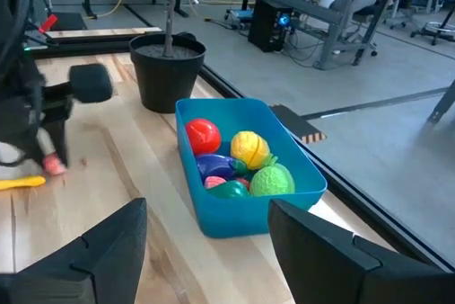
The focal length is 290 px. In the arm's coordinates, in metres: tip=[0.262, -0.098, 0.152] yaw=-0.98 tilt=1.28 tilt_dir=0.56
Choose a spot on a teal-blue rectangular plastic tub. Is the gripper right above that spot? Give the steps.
Teal-blue rectangular plastic tub: at (230, 217)
Spot straight below the gripper: below the image
Gap right in the image ≈ 0.041 m
Gap up in the image ≈ 0.112 m
Image right, in the arm's axes = (cos(yaw), sin(yaw)) = (cos(-0.98), sin(-0.98)) = (0.557, -0.830)
Image up, in the arm's axes = (-sin(yaw), cos(yaw)) = (0.830, 0.557)
Move = gap right * image right + gap up * image up = 0.041 * (0.557, -0.830) + 0.112 * (0.830, 0.557) = (0.116, 0.028) m
Target = tip + move = (0.262, -0.098) + (0.116, 0.028) = (0.378, -0.070) m
Distance to move = sqrt(0.116^2 + 0.028^2) = 0.119 m
Lined up (within 0.02 m)? 0.119 >= 0.02, so no
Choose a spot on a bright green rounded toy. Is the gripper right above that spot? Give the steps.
Bright green rounded toy: at (272, 181)
Spot straight below the gripper: below the image
Gap right in the image ≈ 0.091 m
Gap up in the image ≈ 0.158 m
Image right, in the arm's axes = (cos(yaw), sin(yaw)) = (cos(-0.98), sin(-0.98)) = (0.557, -0.830)
Image up, in the arm's axes = (-sin(yaw), cos(yaw)) = (0.830, 0.557)
Move = gap right * image right + gap up * image up = 0.091 * (0.557, -0.830) + 0.158 * (0.830, 0.557) = (0.182, 0.012) m
Target = tip + move = (0.262, -0.098) + (0.182, 0.012) = (0.444, -0.086) m
Distance to move = sqrt(0.182^2 + 0.012^2) = 0.182 m
Lined up (within 0.02 m)? 0.182 >= 0.02, so no
